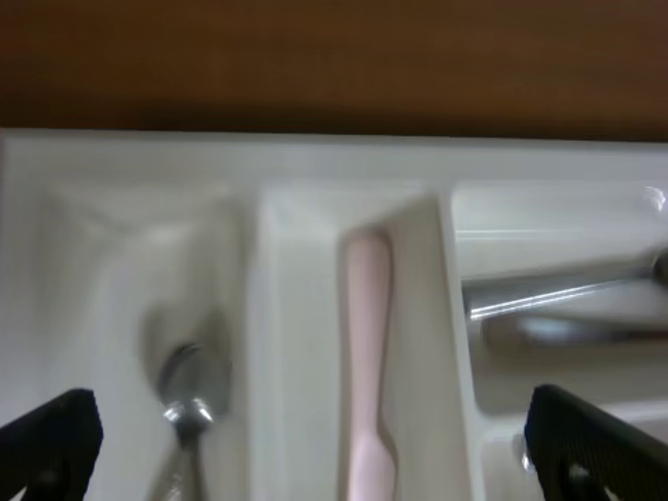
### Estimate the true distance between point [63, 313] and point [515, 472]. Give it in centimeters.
22 centimeters

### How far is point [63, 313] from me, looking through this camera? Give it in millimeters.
172 millimeters

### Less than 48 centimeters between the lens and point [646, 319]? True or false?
true

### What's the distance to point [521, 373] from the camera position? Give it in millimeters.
229 millimeters

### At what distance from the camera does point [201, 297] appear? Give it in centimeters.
21 centimeters

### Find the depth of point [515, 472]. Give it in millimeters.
224 millimeters

